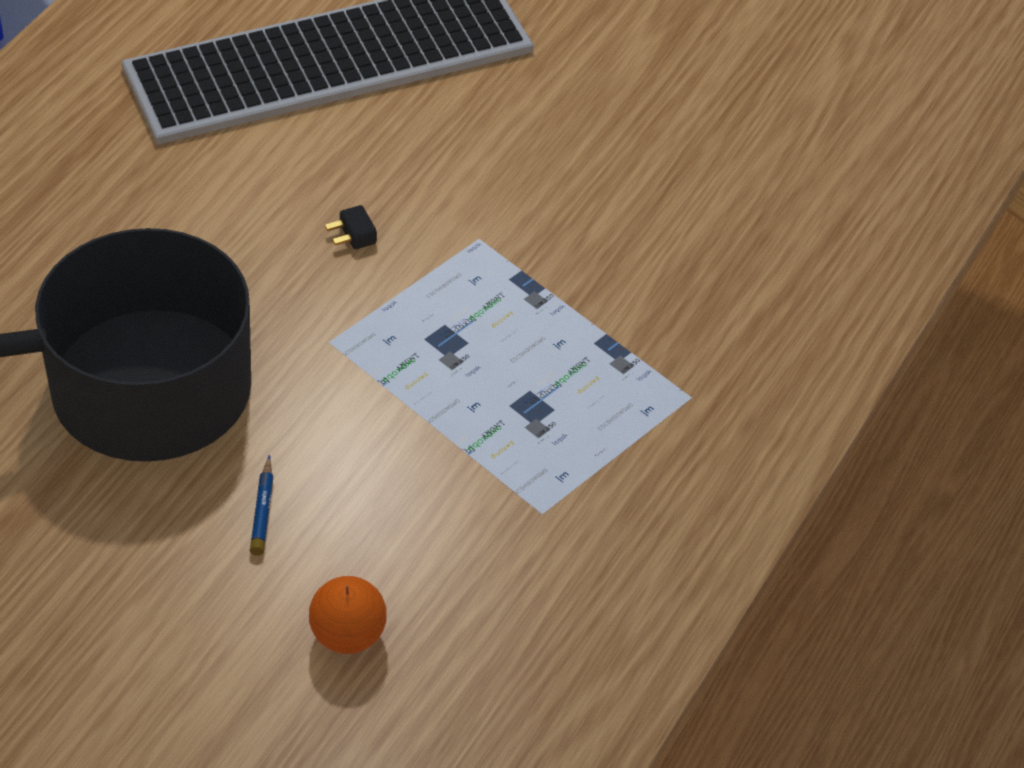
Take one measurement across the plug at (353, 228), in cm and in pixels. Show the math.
Real size ≈ 4.3 cm
Edges: (333, 240), (370, 220)
Size in the image = √((370 - 333)² + (240 - 220)²) = 42 px
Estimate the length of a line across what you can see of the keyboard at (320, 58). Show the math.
Real size ≈ 43.2 cm
Edges: (138, 103), (512, 11)
Size in the image = √((512 - 138)² + (103 - 11)²) = 385 px
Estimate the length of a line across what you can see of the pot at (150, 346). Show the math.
Real size ≈ 22.7 cm
Edges: (67, 254), (226, 430)
Size in the image = √((226 - 67)² + (430 - 254)²) = 237 px
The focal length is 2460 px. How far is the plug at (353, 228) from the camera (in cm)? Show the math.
Distance from the camera = focal length × real size / size in the image = 2460 × 4.3 / 42 = 251.9 cm
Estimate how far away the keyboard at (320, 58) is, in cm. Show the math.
Distance from the camera = focal length × real size / size in the image = 2460 × 43.2 / 385 = 276.0 cm
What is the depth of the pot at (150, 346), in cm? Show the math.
Distance from the camera = focal length × real size / size in the image = 2460 × 22.7 / 237 = 235.6 cm
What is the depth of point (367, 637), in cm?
216.1
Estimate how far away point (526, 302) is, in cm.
248.3
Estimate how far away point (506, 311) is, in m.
2.474
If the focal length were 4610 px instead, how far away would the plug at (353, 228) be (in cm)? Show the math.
Distance from the camera = focal length × real size / size in the image = 4610 × 4.3 / 42 = 472.0 cm
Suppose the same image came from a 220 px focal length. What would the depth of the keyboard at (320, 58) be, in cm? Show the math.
Distance from the camera = focal length × real size / size in the image = 220 × 43.2 / 385 = 24.7 cm
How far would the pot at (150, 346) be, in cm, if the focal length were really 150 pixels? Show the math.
Distance from the camera = focal length × real size / size in the image = 150 × 22.7 / 237 = 14.4 cm
